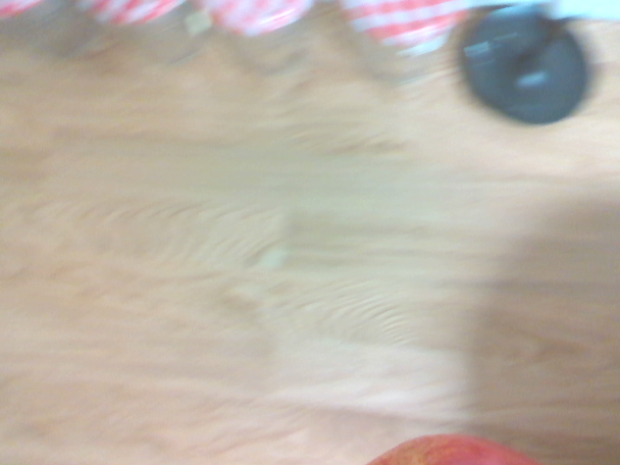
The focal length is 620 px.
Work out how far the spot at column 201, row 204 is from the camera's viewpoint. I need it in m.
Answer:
About 0.498m
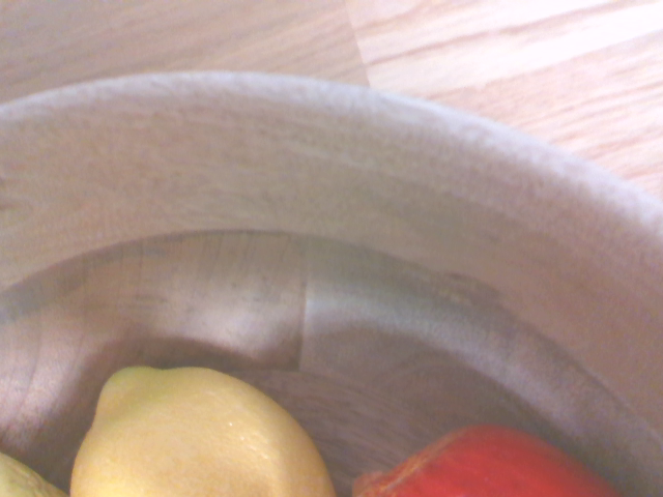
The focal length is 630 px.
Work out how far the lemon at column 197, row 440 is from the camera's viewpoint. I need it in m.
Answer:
About 0.164m
